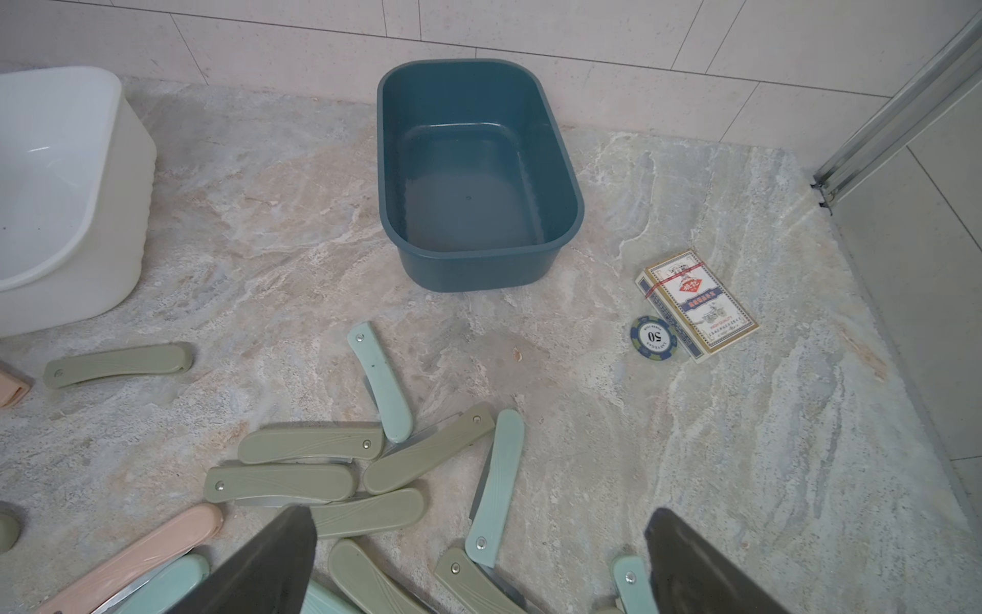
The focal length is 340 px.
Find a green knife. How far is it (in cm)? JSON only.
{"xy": [253, 484], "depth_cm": 23.9}
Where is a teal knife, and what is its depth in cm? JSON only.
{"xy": [383, 387], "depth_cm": 27.3}
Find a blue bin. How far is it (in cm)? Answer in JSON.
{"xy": [478, 190], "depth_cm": 37.3}
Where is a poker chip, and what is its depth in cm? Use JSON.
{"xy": [652, 337], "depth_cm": 30.4}
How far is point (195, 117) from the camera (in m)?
0.414
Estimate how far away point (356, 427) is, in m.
0.264
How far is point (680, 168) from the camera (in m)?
0.410
